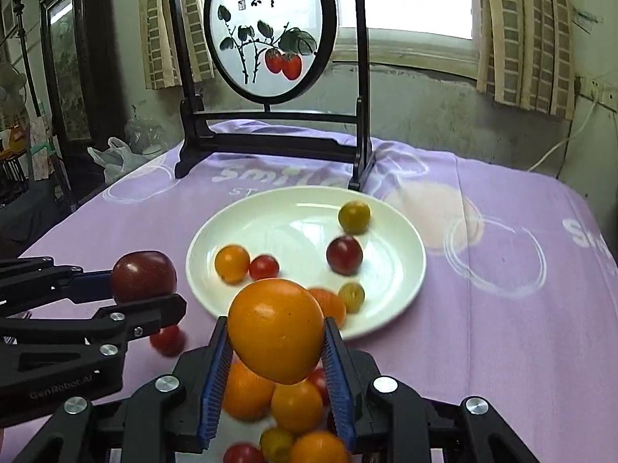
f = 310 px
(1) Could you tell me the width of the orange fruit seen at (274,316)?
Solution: 0.034 meters.
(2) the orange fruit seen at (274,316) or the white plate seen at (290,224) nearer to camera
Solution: The orange fruit.
